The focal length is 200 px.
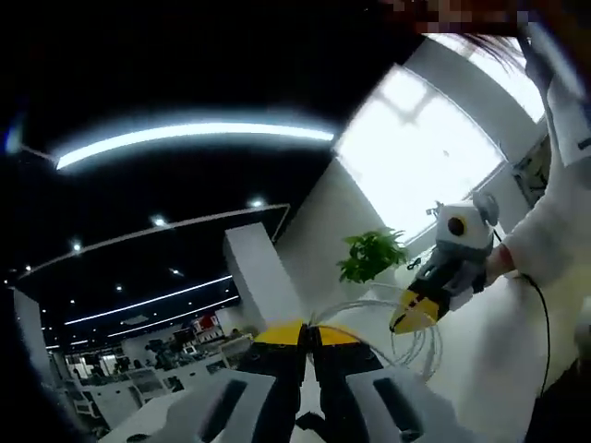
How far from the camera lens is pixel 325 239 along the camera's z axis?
315.6 cm

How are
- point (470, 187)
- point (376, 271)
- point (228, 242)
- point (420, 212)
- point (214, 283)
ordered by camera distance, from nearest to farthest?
point (376, 271) < point (470, 187) < point (420, 212) < point (228, 242) < point (214, 283)

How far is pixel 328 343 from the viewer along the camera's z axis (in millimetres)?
85

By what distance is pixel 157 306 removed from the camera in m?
4.027

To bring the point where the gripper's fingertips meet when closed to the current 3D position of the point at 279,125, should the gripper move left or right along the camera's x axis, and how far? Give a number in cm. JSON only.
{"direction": "left", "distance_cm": 26.5}

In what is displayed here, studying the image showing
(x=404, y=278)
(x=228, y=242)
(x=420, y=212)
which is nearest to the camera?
(x=404, y=278)

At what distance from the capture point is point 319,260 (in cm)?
338.5

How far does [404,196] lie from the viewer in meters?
1.993

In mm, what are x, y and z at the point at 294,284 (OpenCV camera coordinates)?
(-247, 1122, 4183)

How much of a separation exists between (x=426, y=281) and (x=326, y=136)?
239.5 centimetres

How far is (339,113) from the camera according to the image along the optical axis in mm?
2253

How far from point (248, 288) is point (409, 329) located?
9.274ft

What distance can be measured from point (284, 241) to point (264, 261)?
1152 mm

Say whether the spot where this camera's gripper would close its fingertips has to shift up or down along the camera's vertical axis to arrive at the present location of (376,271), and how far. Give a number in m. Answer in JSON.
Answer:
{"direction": "down", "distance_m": 0.121}

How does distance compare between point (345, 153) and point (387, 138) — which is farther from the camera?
point (345, 153)

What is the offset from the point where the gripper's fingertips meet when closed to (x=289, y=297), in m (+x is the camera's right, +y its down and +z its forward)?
(-0.244, 0.941, 2.785)

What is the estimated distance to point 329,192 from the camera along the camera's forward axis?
288.2cm

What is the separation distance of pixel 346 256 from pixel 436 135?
2.069m

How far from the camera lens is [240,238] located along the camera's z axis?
3.072 m

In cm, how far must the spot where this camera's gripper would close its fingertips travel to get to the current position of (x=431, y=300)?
13.8

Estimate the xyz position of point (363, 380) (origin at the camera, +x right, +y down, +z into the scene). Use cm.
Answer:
(2.1, 5.3, 5.3)

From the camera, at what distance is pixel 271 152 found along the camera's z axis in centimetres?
240.9

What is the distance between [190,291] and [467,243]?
554.2 cm

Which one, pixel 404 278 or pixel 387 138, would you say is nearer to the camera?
pixel 404 278

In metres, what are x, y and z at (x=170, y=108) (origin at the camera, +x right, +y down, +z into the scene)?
(-1.276, -1.182, 1.224)

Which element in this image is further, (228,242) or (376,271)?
(228,242)

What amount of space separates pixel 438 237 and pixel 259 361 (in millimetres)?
240
